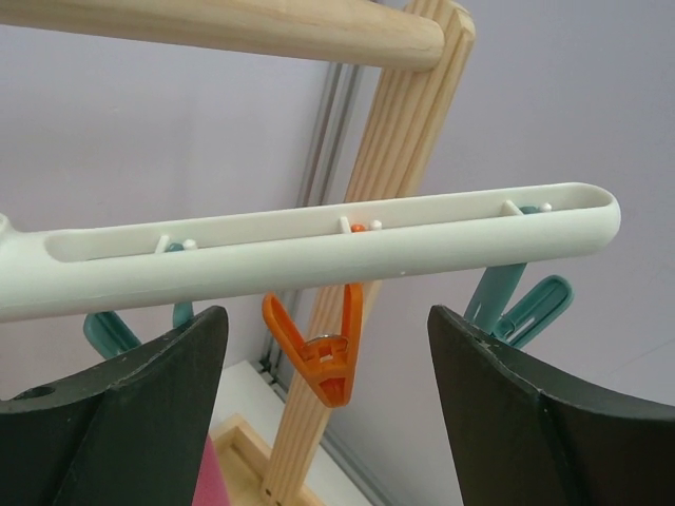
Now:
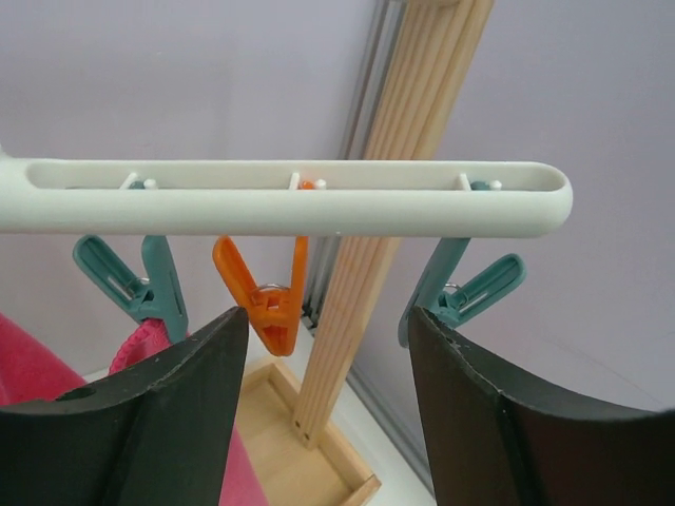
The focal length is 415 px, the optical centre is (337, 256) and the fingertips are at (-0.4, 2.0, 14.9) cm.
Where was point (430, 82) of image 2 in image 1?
[407, 140]
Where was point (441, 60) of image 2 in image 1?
[417, 120]
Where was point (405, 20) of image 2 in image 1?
[379, 84]
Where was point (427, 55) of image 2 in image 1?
[403, 115]
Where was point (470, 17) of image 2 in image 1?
[445, 81]
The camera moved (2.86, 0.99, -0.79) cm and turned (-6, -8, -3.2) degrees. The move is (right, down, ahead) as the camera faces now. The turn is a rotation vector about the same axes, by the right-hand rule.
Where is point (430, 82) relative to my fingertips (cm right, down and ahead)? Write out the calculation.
Match in image 1: (407, 140)
Lens distortion: small
Corrected for the turn = (407, 140) rotated by (6, 8, 3.2) degrees = (480, 92)
Disparity in x = 480 − 430 = 50 px
Pixels from centre = 480 − 337 = 143 px
Depth = (focal length × move right − pixels from centre × move ahead) / disparity = (415 × 2.86 − 143 × (-0.79)) / 50 = (1186.9 − (-112.97)) / 50 = 1299.87 / 50 = 26.0 cm
Right of the camera = (x − centre x) × depth / focal length = (430 − 337) × 26.0 / 415 = 5.8 cm
Down from the camera = (y − centre y) × depth / focal length = (82 − 256) × 26.0 / 415 = -10.9 cm
Offset = (right, down, depth) − fingertips = (5.8, -10.9, 26.0) − (-0.4, 2.0, 14.9) = (6.2, -12.9, 11.1) cm
If I closed now, would that point be between the fingertips? no
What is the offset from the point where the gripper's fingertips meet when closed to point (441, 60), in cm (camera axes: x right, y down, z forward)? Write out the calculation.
Match in image 1: (417, 120)
Lens distortion: small
Corrected for the turn = (417, 120) rotated by (6, 8, 3.2) degrees = (494, 70)
Disparity in x = 494 − 441 = 53 px
Pixels from centre = 494 − 337 = 157 px
Depth = (focal length × move right − pixels from centre × move ahead) / disparity = (415 × 2.86 − 157 × (-0.79)) / 53 = (1186.9 − (-124.03)) / 53 = 1310.93 / 53 = 24.7 cm
Right of the camera ≈ 6.3 cm
Down from the camera ≈ -11.8 cm
Offset = (right, down, depth) − fingertips = (6.3, -11.8, 24.7) − (-0.4, 2.0, 14.9) = (6.7, -13.8, 9.8) cm
If I closed now, would that point be between the fingertips? no
